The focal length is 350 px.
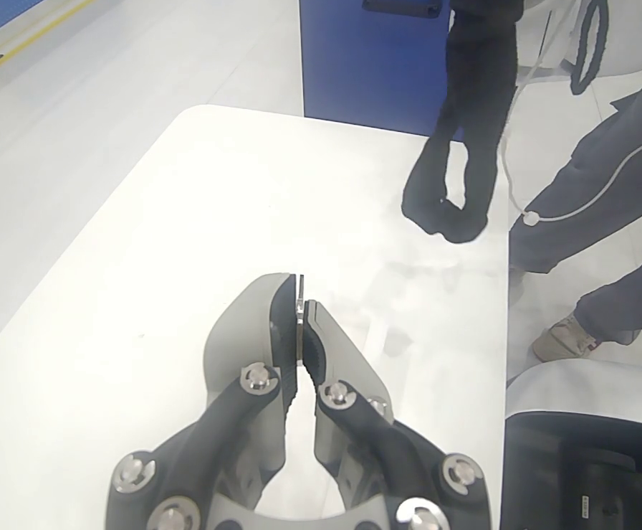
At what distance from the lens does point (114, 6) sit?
2810 mm

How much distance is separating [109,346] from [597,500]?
0.90 meters

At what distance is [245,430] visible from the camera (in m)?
0.08

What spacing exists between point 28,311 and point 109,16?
3.33 metres

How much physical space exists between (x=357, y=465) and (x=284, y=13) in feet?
10.14

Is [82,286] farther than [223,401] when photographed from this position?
Yes

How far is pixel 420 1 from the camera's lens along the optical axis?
64.1 cm

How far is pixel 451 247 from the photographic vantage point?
1.566 feet

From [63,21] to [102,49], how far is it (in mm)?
848

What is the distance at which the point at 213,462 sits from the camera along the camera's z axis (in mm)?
67

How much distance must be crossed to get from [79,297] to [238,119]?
426 mm

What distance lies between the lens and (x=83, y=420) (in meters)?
0.33

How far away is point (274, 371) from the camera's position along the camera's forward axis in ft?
0.30

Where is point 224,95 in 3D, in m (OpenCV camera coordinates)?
(-0.531, -0.932, 1.939)

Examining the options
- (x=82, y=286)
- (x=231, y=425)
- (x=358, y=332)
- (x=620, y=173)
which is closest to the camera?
(x=231, y=425)

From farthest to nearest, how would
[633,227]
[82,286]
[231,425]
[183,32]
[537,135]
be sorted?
[183,32]
[537,135]
[633,227]
[82,286]
[231,425]

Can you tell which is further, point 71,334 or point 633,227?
point 633,227

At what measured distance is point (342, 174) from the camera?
0.57m

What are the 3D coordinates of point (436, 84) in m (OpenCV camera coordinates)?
(0.228, -0.356, 0.721)

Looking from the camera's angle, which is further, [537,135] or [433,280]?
[537,135]

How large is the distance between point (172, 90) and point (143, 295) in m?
1.98

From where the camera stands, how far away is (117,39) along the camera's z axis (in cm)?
243.1

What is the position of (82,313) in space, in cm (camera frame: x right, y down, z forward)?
(-30.2, 5.9, 40.9)
